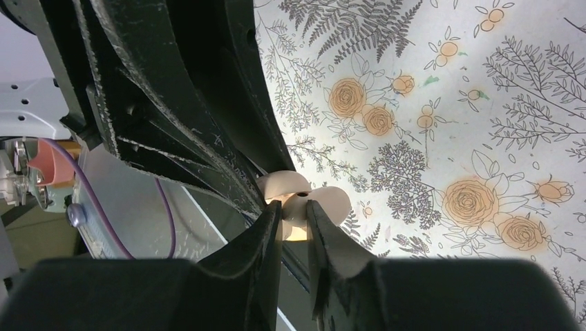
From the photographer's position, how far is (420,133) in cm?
26.5

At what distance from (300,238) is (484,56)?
20.1 centimetres

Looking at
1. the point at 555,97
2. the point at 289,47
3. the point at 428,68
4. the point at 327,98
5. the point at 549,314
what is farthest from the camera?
the point at 289,47

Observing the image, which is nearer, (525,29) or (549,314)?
(549,314)

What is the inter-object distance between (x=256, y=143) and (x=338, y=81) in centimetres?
17.4

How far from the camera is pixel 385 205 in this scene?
0.961 ft

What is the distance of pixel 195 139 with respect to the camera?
0.12m

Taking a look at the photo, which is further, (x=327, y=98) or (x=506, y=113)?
(x=327, y=98)

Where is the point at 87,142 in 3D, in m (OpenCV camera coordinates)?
(-0.098, -0.013, 0.139)

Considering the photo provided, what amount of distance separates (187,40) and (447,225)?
247 mm

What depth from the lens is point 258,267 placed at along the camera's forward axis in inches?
2.68

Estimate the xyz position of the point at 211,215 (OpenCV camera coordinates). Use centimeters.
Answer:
(-12.6, 7.0, 44.8)

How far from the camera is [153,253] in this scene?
22.75 inches

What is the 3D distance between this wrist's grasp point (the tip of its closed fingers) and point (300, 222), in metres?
0.01

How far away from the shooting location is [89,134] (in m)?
0.14

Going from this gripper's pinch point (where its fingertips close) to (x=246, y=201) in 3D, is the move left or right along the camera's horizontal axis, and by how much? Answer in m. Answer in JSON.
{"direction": "left", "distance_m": 0.024}

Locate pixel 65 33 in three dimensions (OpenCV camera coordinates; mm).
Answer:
(-76, -45, 98)

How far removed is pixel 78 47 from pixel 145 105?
3.4 centimetres

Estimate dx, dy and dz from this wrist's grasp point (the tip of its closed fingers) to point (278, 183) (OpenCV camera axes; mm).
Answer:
(-8, -11, 1)

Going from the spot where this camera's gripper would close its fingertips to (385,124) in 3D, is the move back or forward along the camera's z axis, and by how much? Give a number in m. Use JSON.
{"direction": "forward", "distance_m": 0.133}

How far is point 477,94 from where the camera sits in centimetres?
23.6

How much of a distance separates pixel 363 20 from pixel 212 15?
0.20 meters

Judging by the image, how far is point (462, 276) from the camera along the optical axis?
32 millimetres

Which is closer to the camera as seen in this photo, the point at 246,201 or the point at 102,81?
the point at 102,81

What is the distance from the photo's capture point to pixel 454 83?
244 mm

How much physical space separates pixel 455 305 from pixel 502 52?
25.9 centimetres

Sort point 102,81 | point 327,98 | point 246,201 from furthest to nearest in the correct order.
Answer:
point 327,98
point 246,201
point 102,81
